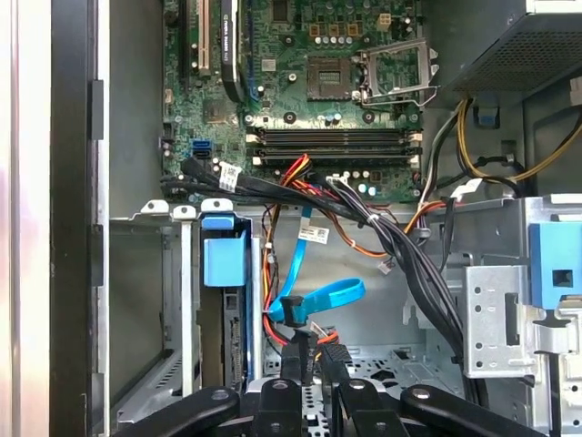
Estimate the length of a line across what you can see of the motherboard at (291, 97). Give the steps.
Physical size ≈ 24.1 cm
Edge pixels: (164, 93), (424, 102)
Size in pixels = √((424 − 164)² + (102 − 93)²) = 260 px
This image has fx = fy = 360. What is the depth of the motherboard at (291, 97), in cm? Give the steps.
Depth = focal length × physical size ÷ size in pixels = 360 × 24.1 ÷ 260 = 33.4 cm
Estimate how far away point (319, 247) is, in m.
0.355
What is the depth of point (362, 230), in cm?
35.5
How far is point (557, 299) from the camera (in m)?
0.186
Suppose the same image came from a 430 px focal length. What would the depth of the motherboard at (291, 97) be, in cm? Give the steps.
Depth = focal length × physical size ÷ size in pixels = 430 × 24.1 ÷ 260 = 39.9 cm
